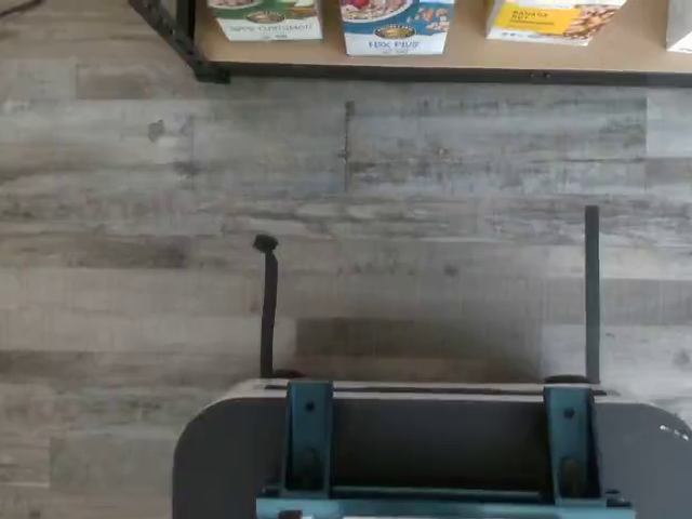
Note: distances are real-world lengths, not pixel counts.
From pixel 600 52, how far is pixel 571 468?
1.787ft

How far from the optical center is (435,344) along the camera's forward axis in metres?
0.943

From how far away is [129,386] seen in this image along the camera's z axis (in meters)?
0.973

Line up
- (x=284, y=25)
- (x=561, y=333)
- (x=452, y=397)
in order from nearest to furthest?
(x=452, y=397)
(x=284, y=25)
(x=561, y=333)

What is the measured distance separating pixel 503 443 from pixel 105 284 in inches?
25.11

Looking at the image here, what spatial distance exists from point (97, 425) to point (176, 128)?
1.496 ft

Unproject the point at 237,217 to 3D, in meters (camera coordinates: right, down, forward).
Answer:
(-0.174, -0.079, 0.959)

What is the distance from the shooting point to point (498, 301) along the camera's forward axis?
936mm

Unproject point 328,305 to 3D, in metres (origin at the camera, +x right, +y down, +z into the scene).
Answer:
(-0.040, 0.050, 0.952)

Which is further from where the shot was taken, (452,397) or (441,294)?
(441,294)

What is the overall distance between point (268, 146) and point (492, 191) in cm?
33.2

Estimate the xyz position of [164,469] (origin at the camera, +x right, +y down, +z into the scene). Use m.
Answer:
(-0.282, 0.293, 0.971)

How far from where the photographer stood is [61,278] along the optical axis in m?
0.978

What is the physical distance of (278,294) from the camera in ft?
3.140

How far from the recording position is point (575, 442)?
0.585 metres

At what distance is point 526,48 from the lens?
85.6 centimetres

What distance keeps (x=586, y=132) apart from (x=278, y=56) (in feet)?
1.451

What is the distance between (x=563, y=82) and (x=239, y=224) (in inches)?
19.83

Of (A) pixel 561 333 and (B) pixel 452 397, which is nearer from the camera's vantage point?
(B) pixel 452 397

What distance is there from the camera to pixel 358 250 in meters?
0.948

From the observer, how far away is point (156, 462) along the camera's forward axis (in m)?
0.971

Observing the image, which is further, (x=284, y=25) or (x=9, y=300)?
(x=9, y=300)

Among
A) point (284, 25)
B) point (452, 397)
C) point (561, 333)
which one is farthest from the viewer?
point (561, 333)
